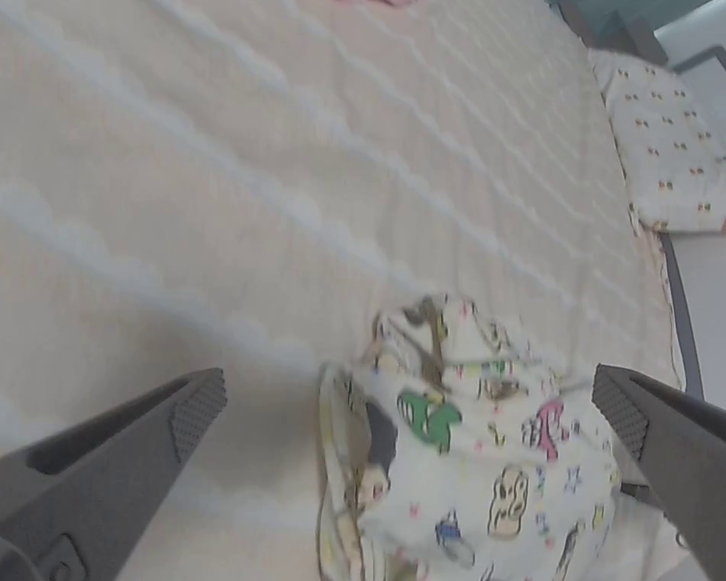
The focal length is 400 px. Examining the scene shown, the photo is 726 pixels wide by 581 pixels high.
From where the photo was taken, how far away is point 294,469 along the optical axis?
20.1 cm

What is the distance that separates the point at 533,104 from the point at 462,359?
474 millimetres

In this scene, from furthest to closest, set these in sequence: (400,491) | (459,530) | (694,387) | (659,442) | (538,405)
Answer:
(694,387), (538,405), (459,530), (400,491), (659,442)

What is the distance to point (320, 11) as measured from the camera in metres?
0.27

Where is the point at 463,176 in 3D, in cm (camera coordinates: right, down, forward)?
(9.2, -10.3, 34.8)

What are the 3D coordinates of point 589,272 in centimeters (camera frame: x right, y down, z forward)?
(30.8, -1.1, 49.6)

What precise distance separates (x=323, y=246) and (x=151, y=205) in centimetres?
10.0

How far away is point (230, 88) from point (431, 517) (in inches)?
10.38

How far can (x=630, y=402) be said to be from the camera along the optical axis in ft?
0.26

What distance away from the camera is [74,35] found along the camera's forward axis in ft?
0.50

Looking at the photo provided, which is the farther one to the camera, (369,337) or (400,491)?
(369,337)

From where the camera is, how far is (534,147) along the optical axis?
0.48m

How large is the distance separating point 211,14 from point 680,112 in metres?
1.28

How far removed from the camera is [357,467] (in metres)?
0.19

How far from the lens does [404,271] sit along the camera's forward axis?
27.7 centimetres

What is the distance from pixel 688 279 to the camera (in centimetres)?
86.7

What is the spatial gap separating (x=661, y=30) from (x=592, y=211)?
1.38 meters

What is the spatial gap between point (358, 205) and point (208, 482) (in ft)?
0.59

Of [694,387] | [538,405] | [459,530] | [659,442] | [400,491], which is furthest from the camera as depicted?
[694,387]

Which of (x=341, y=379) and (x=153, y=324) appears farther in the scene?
(x=341, y=379)

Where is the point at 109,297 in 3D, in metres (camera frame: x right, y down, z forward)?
(-0.110, 0.008, 0.161)

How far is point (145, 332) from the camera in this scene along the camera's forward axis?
169 mm

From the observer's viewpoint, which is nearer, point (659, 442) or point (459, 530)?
point (659, 442)
